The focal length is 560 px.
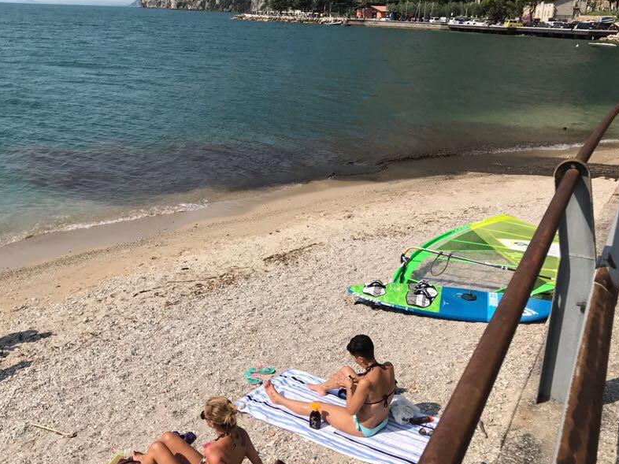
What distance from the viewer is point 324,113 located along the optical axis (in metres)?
31.9

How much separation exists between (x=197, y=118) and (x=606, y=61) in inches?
2200

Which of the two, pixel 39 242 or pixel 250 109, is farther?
pixel 250 109

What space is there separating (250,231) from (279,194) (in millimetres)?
3973

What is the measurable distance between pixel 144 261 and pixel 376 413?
26.4 ft

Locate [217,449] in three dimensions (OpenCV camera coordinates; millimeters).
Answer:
(-865, 2045, 5205)

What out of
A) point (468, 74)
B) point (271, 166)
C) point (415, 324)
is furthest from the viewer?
point (468, 74)

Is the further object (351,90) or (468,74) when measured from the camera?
(468,74)

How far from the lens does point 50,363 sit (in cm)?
807

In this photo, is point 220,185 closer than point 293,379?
No

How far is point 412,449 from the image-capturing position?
5962 millimetres

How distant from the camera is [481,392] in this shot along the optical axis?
1390mm

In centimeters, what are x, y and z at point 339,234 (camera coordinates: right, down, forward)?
(74, 6, 1382)

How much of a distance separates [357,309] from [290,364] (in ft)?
6.16

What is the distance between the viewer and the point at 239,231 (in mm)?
14957

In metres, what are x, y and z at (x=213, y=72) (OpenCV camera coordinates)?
(-8.91, -14.74, 50.78)

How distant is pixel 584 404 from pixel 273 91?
39009 mm

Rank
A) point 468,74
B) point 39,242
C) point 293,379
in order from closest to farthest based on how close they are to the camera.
1. point 293,379
2. point 39,242
3. point 468,74

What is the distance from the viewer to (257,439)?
630 centimetres

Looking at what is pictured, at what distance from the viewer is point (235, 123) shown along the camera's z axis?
96.1 feet

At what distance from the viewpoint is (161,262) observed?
41.2ft

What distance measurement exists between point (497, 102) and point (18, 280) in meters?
33.2

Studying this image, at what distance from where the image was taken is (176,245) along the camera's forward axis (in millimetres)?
13874
